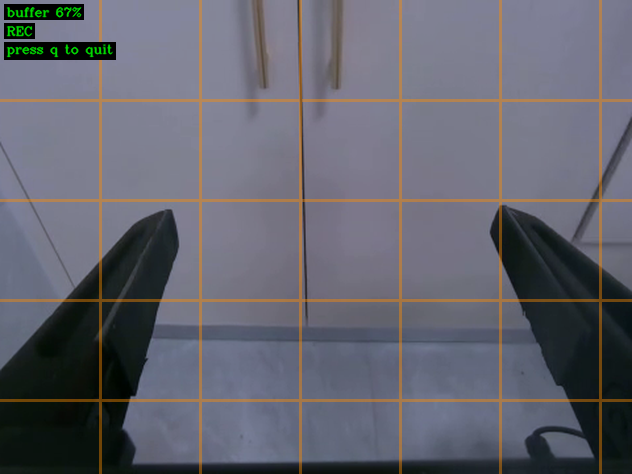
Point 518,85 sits 49.8 centimeters from the camera.
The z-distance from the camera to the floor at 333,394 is 79.4 centimeters.
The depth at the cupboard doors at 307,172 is 57.5 centimeters.
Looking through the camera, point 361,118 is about 52.6 centimeters away.
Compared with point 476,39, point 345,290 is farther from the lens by 25.2 centimeters.
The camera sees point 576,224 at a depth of 62.8 centimeters.
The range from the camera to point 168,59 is 48.1 centimeters.
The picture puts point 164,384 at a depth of 80.1 centimeters.
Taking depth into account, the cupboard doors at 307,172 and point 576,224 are 39.8 centimeters apart.
